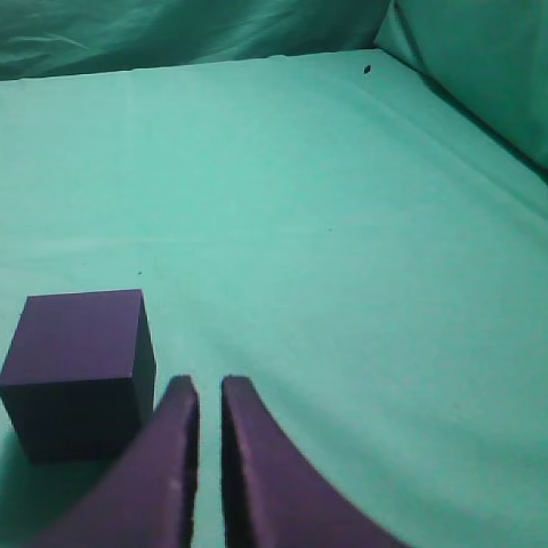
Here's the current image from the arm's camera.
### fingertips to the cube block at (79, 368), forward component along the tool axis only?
Around 9.3 centimetres.

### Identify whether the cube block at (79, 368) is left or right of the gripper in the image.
Left.

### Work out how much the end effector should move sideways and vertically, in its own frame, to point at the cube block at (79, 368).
Left by 5.0 centimetres; down by 6.6 centimetres.

